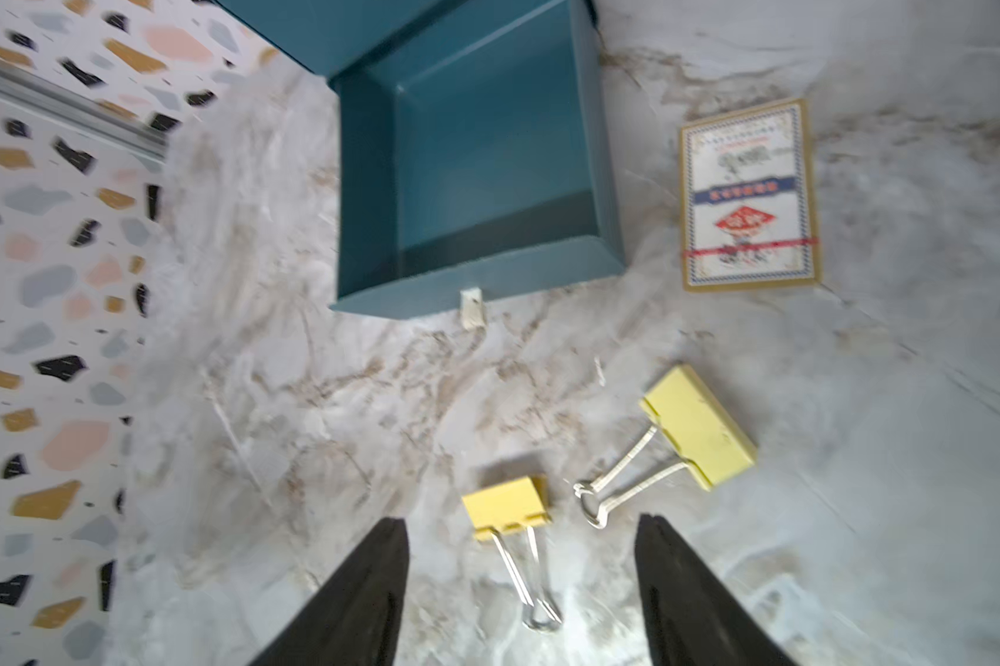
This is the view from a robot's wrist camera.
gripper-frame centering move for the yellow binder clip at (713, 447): Right 89 millimeters / down 49 millimeters.
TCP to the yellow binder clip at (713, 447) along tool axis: 78 millimeters.
